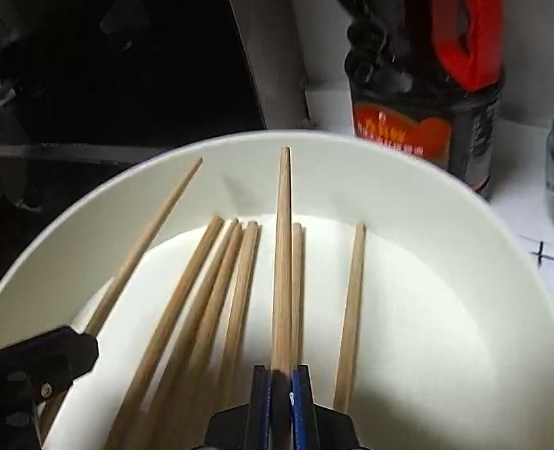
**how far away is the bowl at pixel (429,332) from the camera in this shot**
18.5 cm

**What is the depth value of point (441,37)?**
18.6 cm

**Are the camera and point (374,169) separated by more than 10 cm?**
Yes

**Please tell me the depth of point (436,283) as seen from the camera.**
20.1 cm

